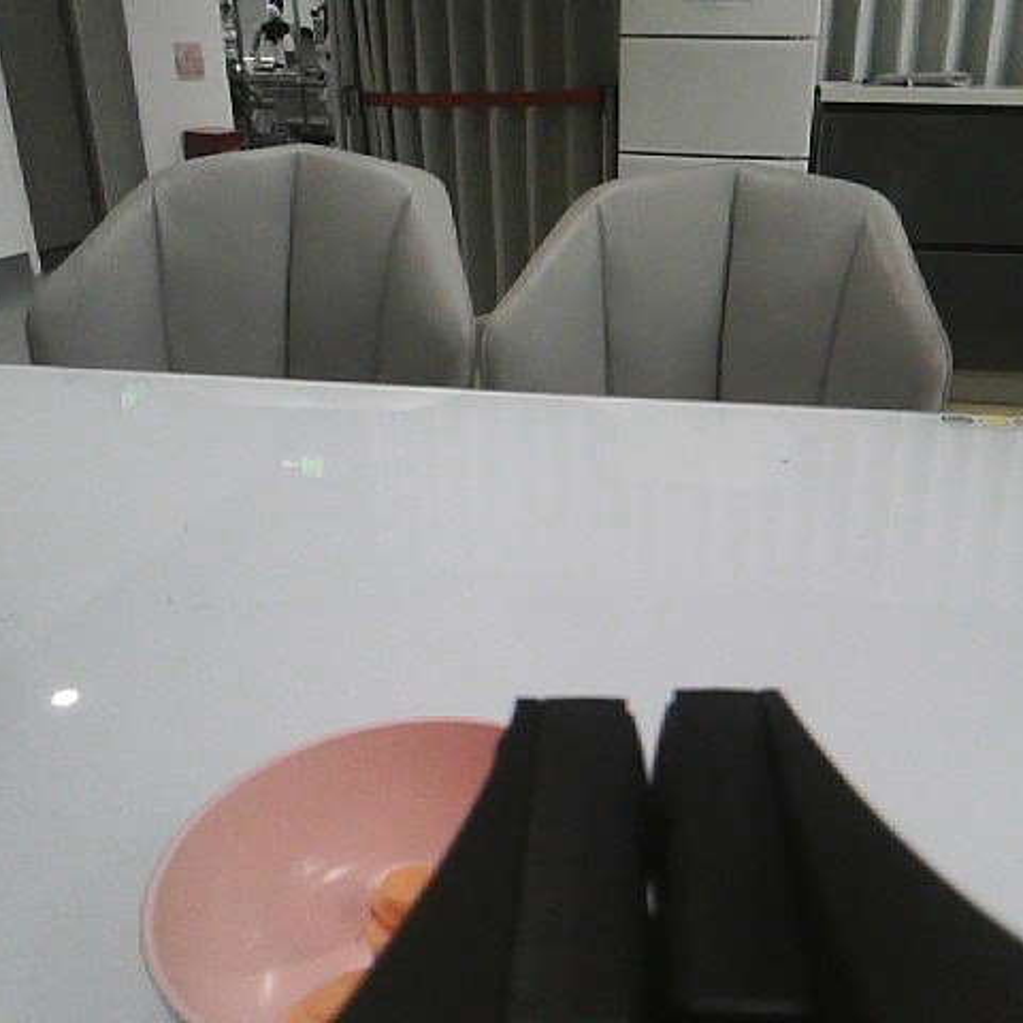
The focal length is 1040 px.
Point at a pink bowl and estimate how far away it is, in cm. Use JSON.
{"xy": [258, 894], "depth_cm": 36.3}
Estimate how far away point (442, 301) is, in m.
1.087
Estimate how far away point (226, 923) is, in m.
0.350
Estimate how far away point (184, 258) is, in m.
1.158
